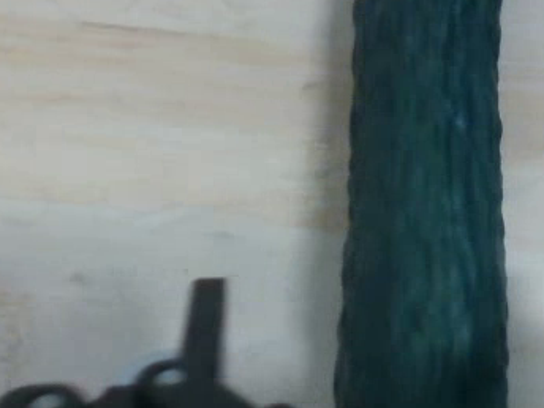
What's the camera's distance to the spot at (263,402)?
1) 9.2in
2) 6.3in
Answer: 1) 9.2in
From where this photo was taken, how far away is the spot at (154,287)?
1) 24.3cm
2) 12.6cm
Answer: 1) 24.3cm
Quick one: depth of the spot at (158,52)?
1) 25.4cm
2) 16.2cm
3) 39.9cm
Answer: 1) 25.4cm
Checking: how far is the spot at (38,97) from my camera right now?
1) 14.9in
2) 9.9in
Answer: 2) 9.9in
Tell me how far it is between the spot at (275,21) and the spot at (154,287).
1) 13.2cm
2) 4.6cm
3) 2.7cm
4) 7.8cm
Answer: 4) 7.8cm
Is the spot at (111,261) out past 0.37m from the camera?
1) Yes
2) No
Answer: 2) No
